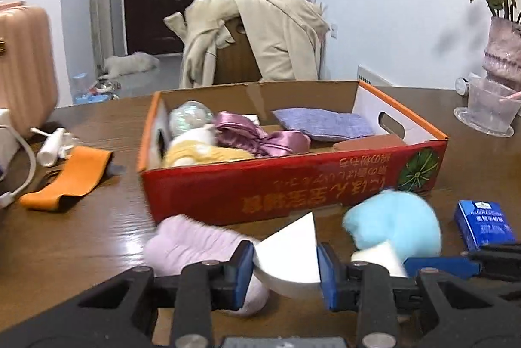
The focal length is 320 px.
When handing tools across in bottom-to-top image order, which of the pale purple sock near column 189, row 249 or the purple satin scrunchie passes over first?
Answer:
the pale purple sock
If a ripple spread out evenly in all directions from the camera, which object would it pass first, the white wedge-shaped sponge or the pale purple sock near column 189, row 249?
Answer:
the white wedge-shaped sponge
If a function returns true when its first argument is farther from the camera, does `check(the purple satin scrunchie, the beige coat)` return true?
Answer:
no
Stretching a string straight from the camera to each, which of the pale purple sock near column 189, row 249 or the purple satin scrunchie needs more string?
Answer:
the purple satin scrunchie
